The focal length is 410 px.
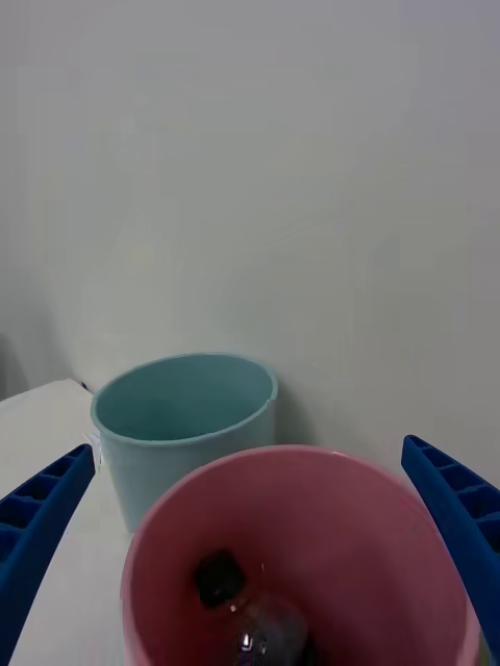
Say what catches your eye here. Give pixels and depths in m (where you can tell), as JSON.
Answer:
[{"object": "pink bin", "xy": [313, 490], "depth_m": 0.277}, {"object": "PET bottle", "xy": [250, 614]}, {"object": "light blue bin", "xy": [182, 433]}]

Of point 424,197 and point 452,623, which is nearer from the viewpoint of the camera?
point 452,623

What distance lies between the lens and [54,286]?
84.2cm

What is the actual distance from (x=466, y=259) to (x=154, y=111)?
0.345 meters

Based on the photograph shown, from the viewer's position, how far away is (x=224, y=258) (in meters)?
0.414

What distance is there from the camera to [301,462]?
276mm

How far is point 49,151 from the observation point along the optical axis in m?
0.656

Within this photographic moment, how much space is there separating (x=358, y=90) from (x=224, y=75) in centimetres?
13.4

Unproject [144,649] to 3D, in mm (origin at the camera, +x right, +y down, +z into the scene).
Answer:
(-41, 128, 165)

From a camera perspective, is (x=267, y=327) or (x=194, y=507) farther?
(x=267, y=327)

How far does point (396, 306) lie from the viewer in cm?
29.1

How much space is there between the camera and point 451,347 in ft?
0.887

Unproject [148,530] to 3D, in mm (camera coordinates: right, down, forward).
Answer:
(-53, 106, 221)

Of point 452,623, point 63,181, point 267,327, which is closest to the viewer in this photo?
point 452,623

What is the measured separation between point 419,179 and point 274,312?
0.565 ft

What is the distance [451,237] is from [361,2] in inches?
6.01

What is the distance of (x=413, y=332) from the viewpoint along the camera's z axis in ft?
0.944

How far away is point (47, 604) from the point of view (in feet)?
1.377
